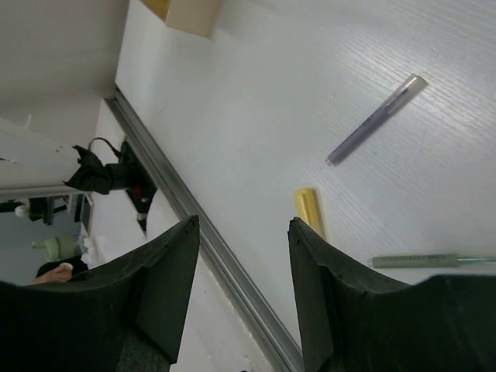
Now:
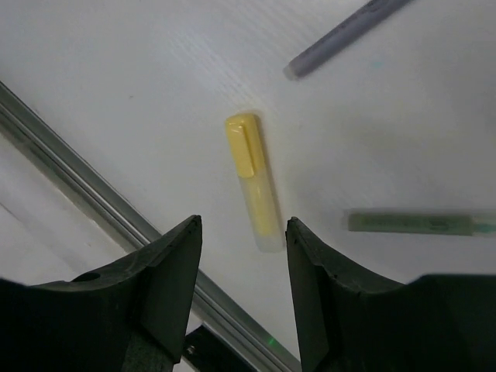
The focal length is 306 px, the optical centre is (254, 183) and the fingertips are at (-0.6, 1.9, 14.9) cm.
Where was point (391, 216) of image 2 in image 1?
[402, 255]
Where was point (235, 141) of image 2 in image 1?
[298, 203]
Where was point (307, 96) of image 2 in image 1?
[340, 175]
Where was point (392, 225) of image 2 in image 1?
[401, 260]
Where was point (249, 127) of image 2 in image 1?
[307, 195]
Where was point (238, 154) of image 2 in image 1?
[300, 212]
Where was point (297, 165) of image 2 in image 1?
[338, 220]
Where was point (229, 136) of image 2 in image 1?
[296, 201]
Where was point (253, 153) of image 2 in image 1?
[309, 212]
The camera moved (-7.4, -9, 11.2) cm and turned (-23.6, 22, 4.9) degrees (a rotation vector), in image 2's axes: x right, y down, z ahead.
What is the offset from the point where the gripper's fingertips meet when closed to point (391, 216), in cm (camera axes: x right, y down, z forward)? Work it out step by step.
In image 1: (402, 255)
Lens distortion: small
Corrected for the turn = (402, 255) rotated by (23.6, -22, -4.9) degrees = (273, 118)
Parallax in x = 273 - 391 = -118 px
Pixels from centre = 273 - 254 = 19 px
Depth = (focal length · move right - pixels from centre · move ahead) / parallax = (306 · (-7.4) - 19 · 11.2) / (-118) = (-2264.4 - 212.8) / (-118) = -2477.2 / (-118) = 21.0 cm
Right of the camera = (x - centre x) · depth / focal length = (391 - 254) · 21.0 / 306 = 9.4 cm
Down from the camera = (y - centre y) · depth / focal length = (216 - 183) · 21.0 / 306 = 2.3 cm
Offset = (right, down, depth) - fingertips = (9.4, 2.3, 21.0) - (-0.6, 1.9, 14.9) = (10.0, 0.4, 6.1) cm
Between the fingers? no
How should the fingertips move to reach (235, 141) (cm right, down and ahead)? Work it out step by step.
In image 1: (298, 203)
Lens distortion: small
Corrected for the turn = (298, 203) rotated by (23.6, -22, -4.9) degrees = (172, 71)
Parallax in y = 71 - 141 = -70 px
Pixels from centre = 71 - 183 = -112 px
Depth = (focal length · move down - pixels from centre · move ahead) / parallax = (306 · (-9) - (-112) · 11.2) / (-70) = (-2754 - (-1254.4)) / (-70) = -1499.6 / (-70) = 21.4 cm
Right of the camera = (x - centre x) · depth / focal length = (235 - 254) · 21.4 / 306 = -1.3 cm
Down from the camera = (y - centre y) · depth / focal length = (141 - 183) · 21.4 / 306 = -2.9 cm
Offset = (right, down, depth) - fingertips = (-1.3, -2.9, 21.4) - (-0.6, 1.9, 14.9) = (-0.7, -4.8, 6.5) cm
Between the fingers? no
